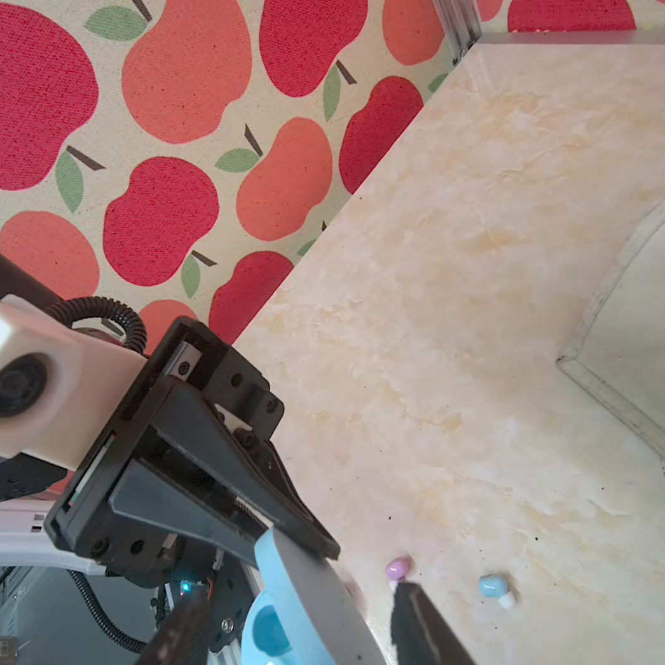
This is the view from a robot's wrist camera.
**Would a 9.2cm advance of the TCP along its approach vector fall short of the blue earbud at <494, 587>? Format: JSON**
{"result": true}

